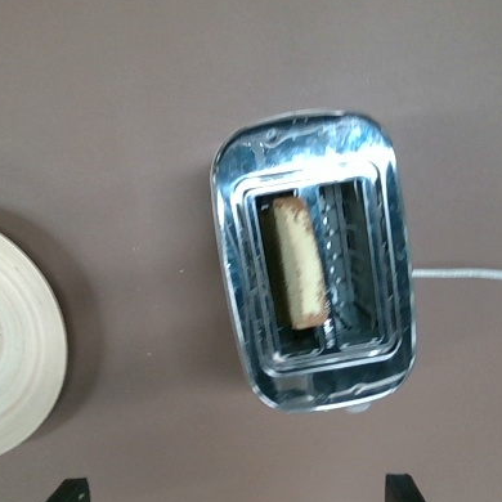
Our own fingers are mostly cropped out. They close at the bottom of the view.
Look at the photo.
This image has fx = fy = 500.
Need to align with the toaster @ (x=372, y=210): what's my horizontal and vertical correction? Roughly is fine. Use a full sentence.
To line the gripper up with the toaster @ (x=372, y=210), it should move 96 mm right and 107 mm up.

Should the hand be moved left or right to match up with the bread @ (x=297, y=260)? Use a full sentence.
Measured against the claw, the bread @ (x=297, y=260) lies right.

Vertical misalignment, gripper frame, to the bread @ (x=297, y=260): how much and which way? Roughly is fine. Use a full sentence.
According to the wrist camera, the bread @ (x=297, y=260) sits relative to the claw's center line at 67 mm up.

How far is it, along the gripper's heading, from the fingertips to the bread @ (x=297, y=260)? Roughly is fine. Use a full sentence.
The approach-axis offset between the TCP and the bread @ (x=297, y=260) is 216 mm.

